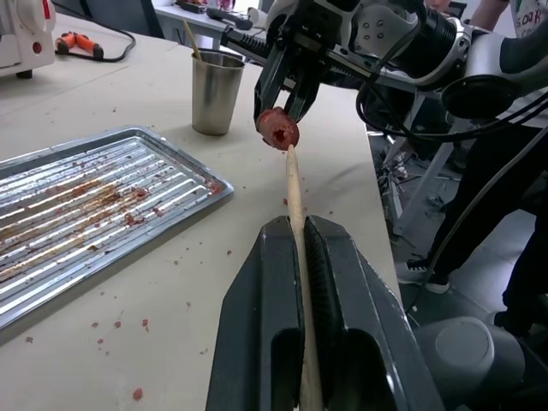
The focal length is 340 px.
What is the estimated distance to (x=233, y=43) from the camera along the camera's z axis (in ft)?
0.83

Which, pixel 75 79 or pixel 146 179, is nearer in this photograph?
pixel 146 179

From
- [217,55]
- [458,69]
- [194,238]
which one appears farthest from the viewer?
[217,55]

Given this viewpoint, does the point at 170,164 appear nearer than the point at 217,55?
Yes

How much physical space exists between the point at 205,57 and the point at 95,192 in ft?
0.77

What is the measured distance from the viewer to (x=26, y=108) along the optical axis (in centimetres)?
37.4

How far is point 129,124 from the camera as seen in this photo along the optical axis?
0.40 metres

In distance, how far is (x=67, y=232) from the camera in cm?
22.9

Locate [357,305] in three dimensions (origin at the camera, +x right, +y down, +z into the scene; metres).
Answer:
(0.016, 0.018, 0.062)

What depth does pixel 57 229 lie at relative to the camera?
23.0cm

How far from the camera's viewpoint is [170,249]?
238 millimetres

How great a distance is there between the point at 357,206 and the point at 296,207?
9.76 inches

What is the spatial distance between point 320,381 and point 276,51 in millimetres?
227

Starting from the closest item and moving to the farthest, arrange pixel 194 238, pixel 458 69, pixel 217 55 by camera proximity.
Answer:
pixel 194 238 < pixel 458 69 < pixel 217 55

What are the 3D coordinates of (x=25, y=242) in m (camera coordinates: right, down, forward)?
(-0.158, 0.022, 0.213)

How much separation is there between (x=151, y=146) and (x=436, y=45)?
29.8 cm

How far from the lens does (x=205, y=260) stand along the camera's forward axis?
0.776ft

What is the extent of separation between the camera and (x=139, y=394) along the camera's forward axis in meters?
0.16

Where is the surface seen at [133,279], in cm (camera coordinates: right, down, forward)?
(-8.7, 4.4, 20.9)

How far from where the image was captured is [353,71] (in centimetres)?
25.2

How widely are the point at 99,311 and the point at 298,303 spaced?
16.6 centimetres

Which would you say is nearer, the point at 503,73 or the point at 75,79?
the point at 503,73

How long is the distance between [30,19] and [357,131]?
1.524ft
